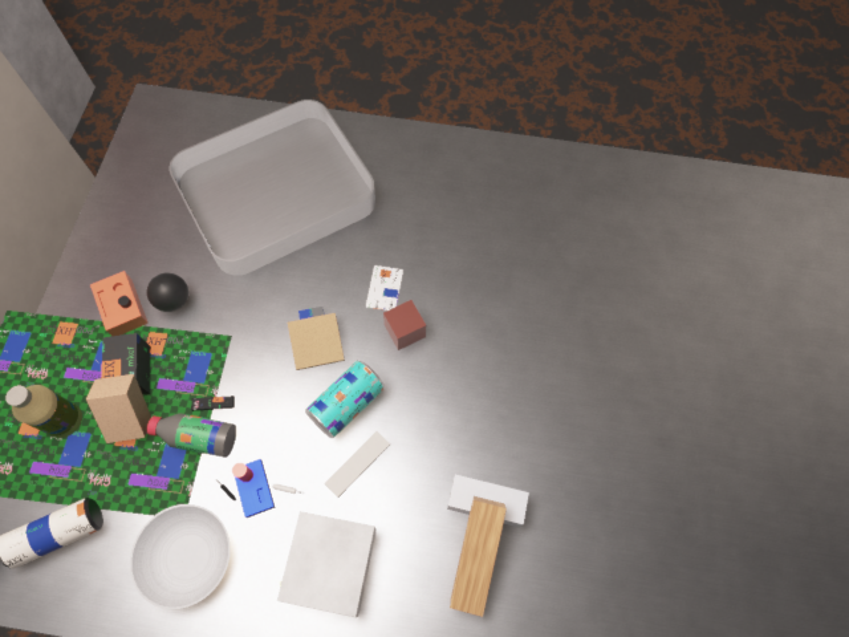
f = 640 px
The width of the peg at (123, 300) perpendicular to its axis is 1.9cm.
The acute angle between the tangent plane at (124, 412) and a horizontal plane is 56°.
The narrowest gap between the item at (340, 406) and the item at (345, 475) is 4.0cm.
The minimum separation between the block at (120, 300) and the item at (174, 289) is 2.1cm.
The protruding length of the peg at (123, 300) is 1.2cm.
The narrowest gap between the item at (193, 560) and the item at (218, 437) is 7.8cm.
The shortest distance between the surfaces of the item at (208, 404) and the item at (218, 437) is 1.7cm.
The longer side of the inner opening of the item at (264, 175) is 31.8cm.
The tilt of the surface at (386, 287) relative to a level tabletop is 0°.
